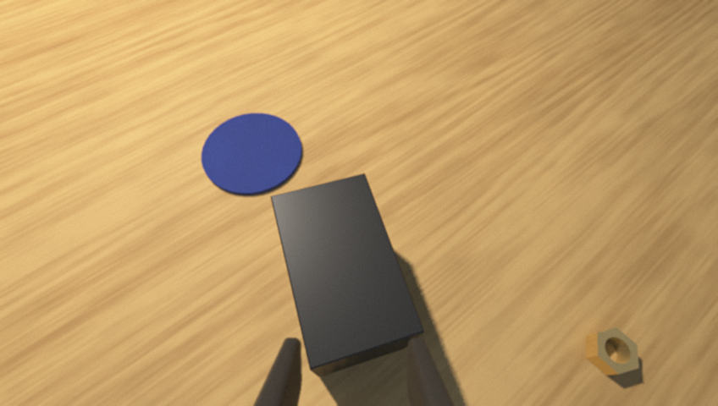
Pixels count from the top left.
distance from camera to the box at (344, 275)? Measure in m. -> 0.196 metres
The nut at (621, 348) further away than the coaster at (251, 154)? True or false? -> false
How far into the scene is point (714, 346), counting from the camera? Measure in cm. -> 25.4 centimetres
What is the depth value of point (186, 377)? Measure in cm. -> 23.5 centimetres
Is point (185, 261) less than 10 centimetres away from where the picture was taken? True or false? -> false
